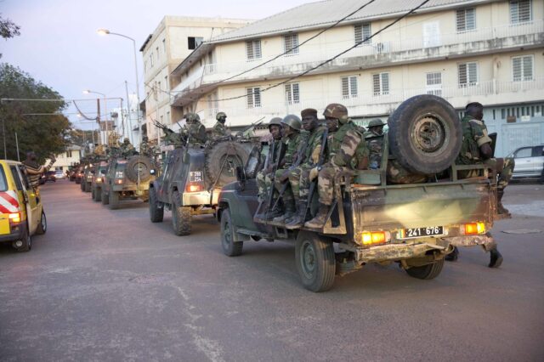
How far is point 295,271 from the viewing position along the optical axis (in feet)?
24.7

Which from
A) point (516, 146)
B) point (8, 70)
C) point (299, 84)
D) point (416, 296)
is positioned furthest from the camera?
point (8, 70)

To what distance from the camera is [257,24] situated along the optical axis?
3738 centimetres

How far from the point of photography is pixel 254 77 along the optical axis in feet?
114

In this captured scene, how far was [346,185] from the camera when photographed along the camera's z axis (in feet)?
17.6

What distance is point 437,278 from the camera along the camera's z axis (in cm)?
660

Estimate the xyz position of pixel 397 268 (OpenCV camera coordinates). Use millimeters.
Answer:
(1760, 1235, 7289)

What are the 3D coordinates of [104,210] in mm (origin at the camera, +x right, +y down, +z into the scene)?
(-6349, 1115, 19734)

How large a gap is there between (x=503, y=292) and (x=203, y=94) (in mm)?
36483

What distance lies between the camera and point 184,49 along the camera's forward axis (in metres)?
47.3

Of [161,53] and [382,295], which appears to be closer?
[382,295]

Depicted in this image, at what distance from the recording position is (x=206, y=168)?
37.8 ft

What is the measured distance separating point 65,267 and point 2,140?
130ft

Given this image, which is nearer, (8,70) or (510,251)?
(510,251)

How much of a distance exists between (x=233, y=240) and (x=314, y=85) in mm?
26839

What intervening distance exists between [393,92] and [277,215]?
2699cm

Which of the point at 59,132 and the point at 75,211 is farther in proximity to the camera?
the point at 59,132

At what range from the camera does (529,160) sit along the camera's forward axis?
2122cm

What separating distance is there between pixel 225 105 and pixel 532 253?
30.6m

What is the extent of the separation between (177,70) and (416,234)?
137 ft

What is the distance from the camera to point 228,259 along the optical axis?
870cm

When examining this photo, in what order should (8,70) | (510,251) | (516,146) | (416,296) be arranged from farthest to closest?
(8,70) > (516,146) > (510,251) > (416,296)

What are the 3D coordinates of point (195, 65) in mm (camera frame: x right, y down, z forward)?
(-6344, -9499, 42812)
